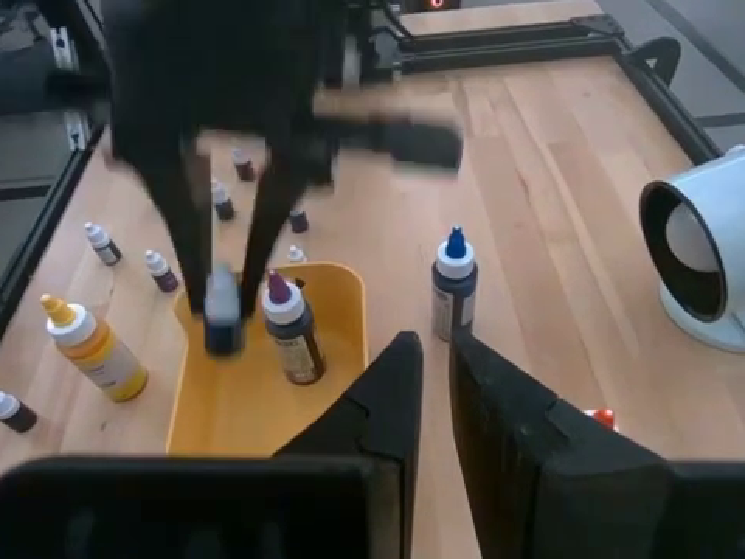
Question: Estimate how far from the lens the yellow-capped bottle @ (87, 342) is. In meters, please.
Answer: Approximately 0.357 m.

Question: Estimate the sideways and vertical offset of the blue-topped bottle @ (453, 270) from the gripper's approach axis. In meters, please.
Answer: Move 0.037 m right and 0.068 m down.

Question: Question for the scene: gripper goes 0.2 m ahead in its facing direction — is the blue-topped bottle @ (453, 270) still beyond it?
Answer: yes

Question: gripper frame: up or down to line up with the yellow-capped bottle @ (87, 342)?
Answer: The gripper should go down.

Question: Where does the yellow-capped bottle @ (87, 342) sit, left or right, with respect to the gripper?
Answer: The yellow-capped bottle @ (87, 342)? left.

